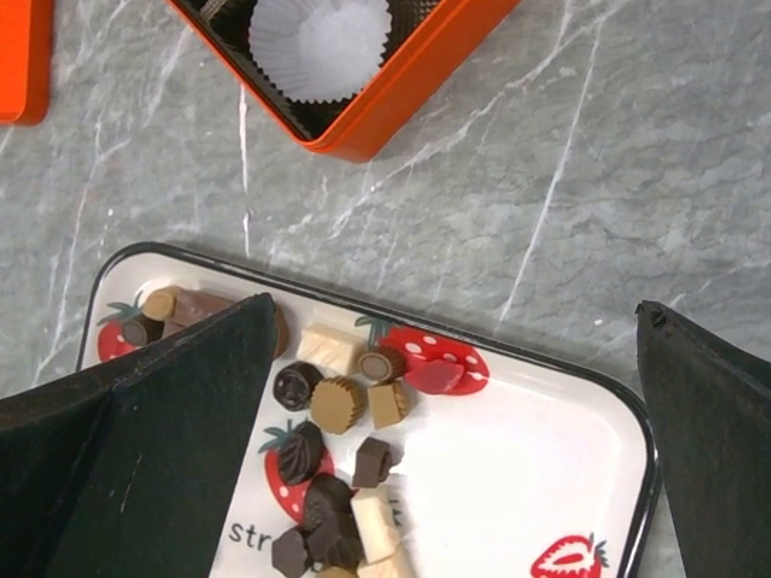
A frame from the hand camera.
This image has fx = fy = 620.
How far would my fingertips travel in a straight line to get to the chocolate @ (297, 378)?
23.7 centimeters.
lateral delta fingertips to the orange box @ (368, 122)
That's 5.0 centimeters to the left.
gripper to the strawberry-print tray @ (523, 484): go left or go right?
The answer is right.
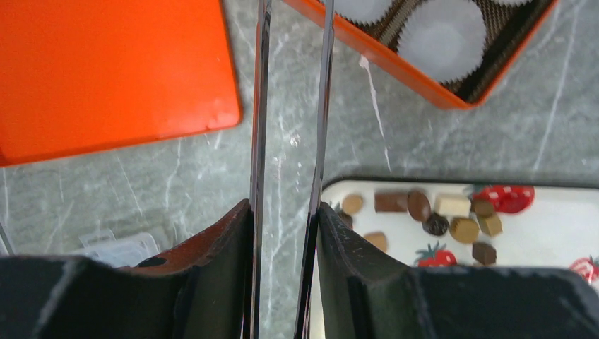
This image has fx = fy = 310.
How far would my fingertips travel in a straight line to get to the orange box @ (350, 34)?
20.8 centimeters.
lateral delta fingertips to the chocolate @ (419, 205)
That's 14.0 centimeters to the right.
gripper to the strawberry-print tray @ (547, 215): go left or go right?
The answer is right.
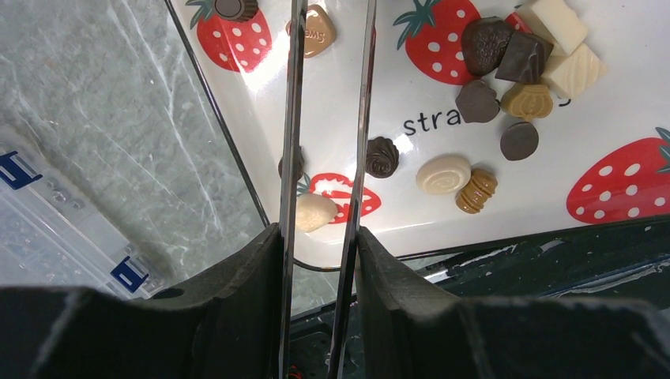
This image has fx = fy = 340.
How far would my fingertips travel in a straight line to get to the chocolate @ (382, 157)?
10.4 centimeters.
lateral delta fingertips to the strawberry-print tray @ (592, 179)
That's 18.9 centimeters to the right.
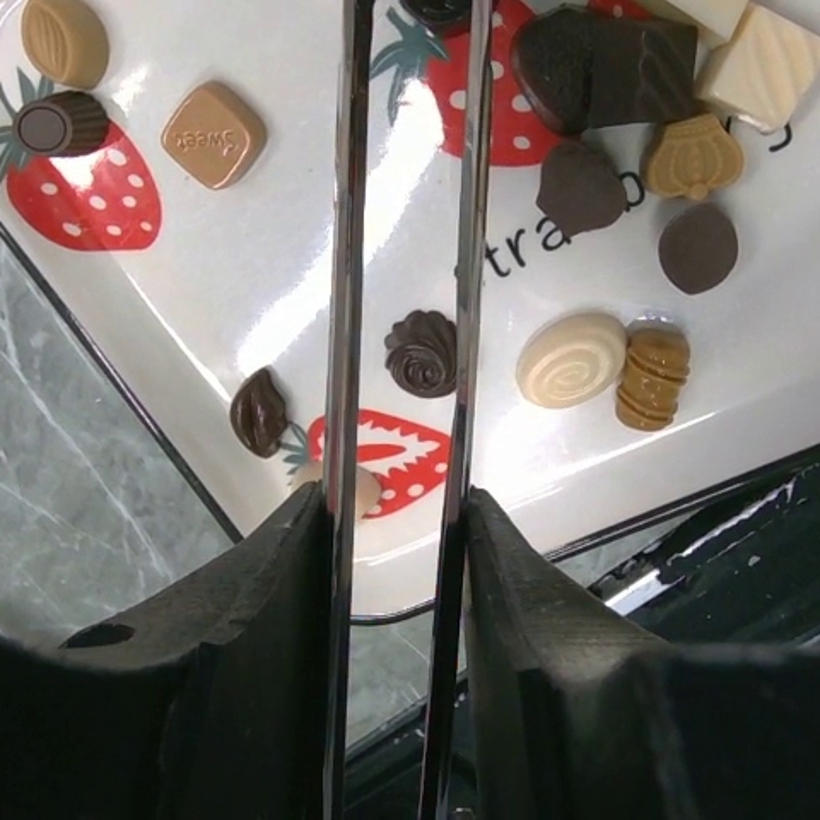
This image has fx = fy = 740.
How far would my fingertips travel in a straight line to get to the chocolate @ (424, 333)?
10.3 centimeters.
